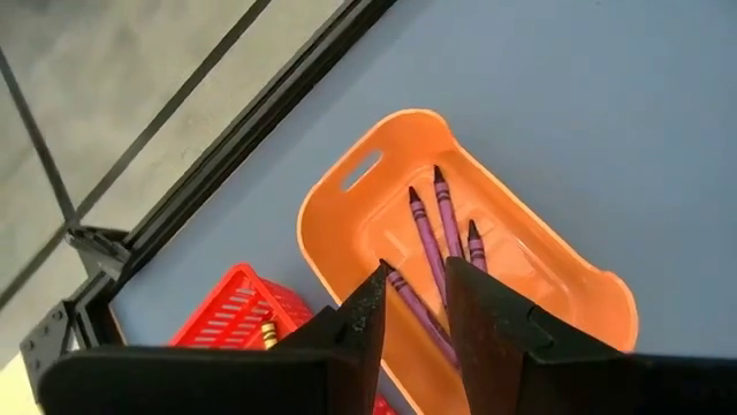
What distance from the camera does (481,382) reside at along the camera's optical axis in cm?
7.5

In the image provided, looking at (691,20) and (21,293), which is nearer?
(691,20)

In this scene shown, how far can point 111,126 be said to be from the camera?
1.711m

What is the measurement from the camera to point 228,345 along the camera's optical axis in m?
0.260

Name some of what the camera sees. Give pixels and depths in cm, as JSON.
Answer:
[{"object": "orange tray", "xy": [518, 256], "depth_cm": 21.8}, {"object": "red tray", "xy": [236, 317], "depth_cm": 24.7}]

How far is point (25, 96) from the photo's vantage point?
201.0 centimetres

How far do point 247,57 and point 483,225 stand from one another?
152.0 cm

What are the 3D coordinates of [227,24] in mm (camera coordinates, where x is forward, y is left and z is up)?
(1568, 611, 789)

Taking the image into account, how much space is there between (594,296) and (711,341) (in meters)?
0.065

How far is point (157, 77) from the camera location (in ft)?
5.447

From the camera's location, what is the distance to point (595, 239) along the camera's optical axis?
210 millimetres

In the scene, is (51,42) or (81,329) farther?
(51,42)

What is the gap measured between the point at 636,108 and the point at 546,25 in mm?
79

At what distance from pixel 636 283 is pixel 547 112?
11.1 cm

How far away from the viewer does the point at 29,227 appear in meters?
1.783

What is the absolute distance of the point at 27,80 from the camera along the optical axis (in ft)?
6.687

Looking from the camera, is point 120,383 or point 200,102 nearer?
point 120,383

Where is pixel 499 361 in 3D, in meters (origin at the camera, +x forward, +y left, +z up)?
(0.067, -0.023, -0.027)
